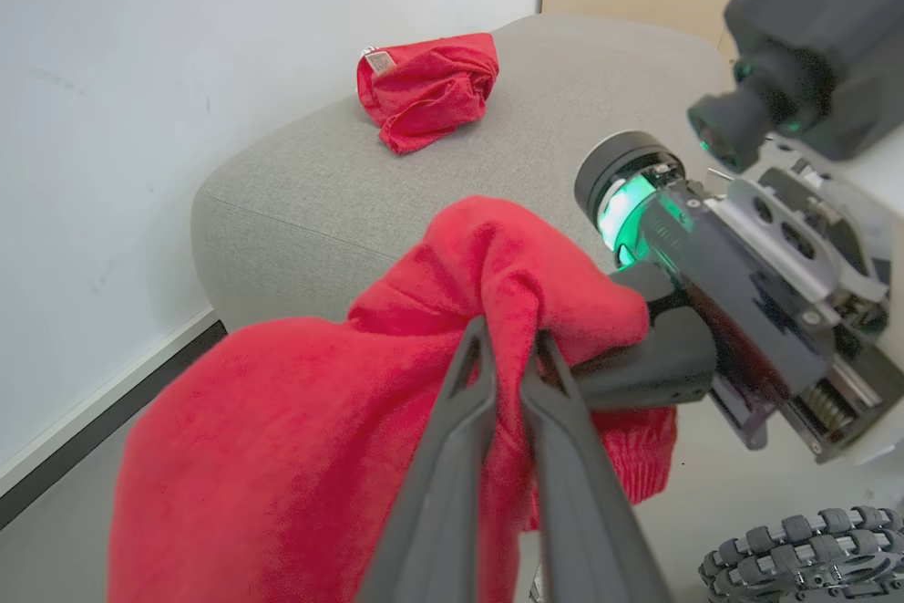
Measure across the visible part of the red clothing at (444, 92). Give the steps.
True size ~ 16.2 cm
Endpoints: (363, 106), (493, 84)
Size in the image = sqrt((493 - 363)**2 + (106 - 84)**2) = 132 px
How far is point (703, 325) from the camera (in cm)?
12.9
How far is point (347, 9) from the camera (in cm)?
78.5
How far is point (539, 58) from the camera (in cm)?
72.0
